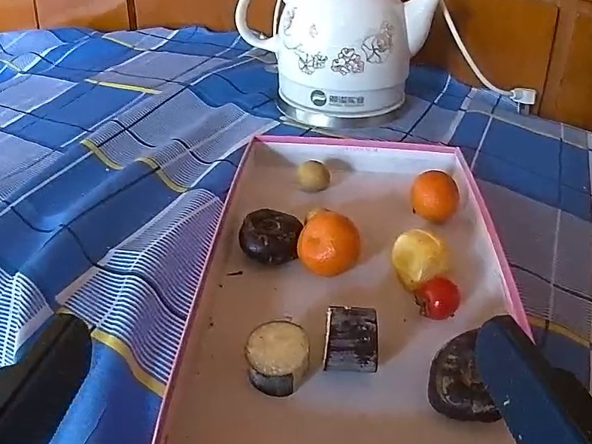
> When the dark round fruit at (267,232) and the cherry tomato at (438,296) are slid together sideways, which edge of the cherry tomato at (438,296) makes contact, right or left? Format: JSON
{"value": "left"}
> If the arm swaps the places of the dark round fruit at (267,232) and the cherry tomato at (438,296), which way does the cherry tomato at (438,296) travel in the image, right or left? Format: JSON
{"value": "left"}
